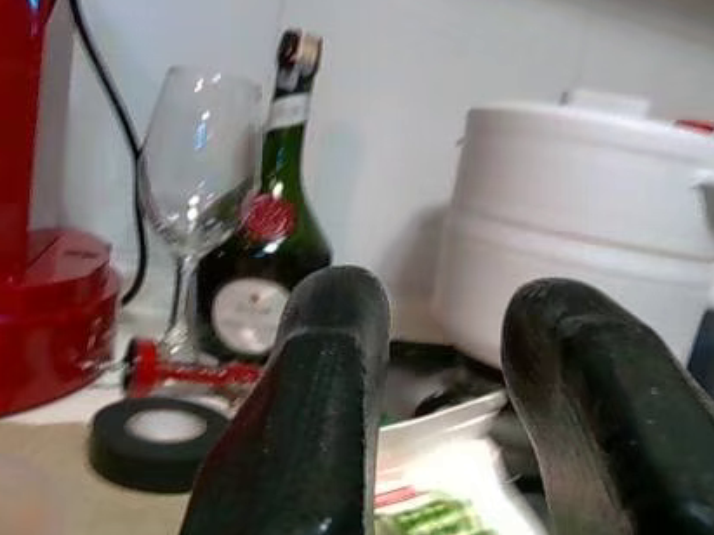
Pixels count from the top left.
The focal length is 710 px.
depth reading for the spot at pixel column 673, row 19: 71.1 cm
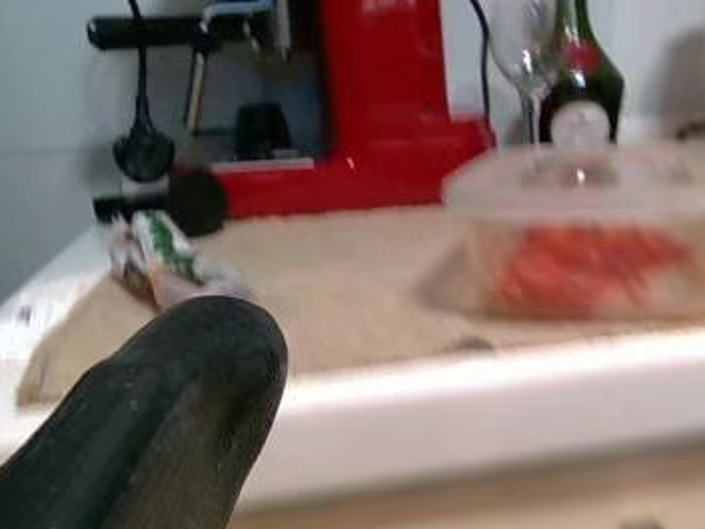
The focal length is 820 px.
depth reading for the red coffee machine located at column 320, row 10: 64.5 cm
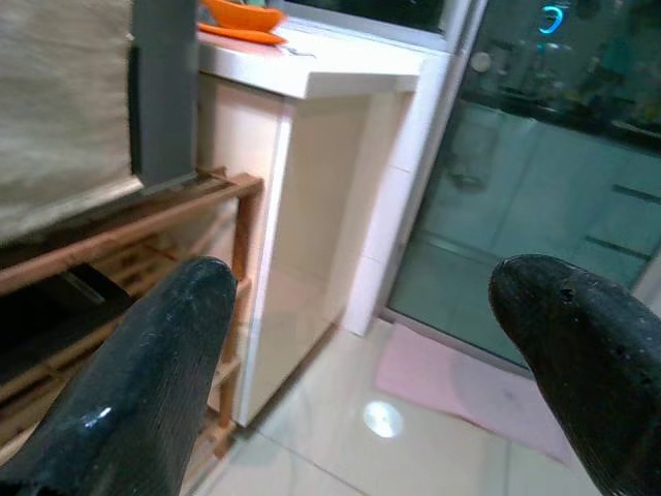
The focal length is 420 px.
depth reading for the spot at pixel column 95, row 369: 6.0 cm
